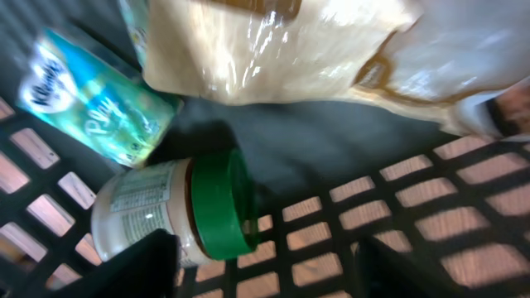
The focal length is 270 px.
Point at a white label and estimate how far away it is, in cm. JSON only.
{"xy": [142, 189], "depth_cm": 15.0}
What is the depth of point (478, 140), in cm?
16.3
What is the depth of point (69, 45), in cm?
13.4
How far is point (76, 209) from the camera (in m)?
0.17
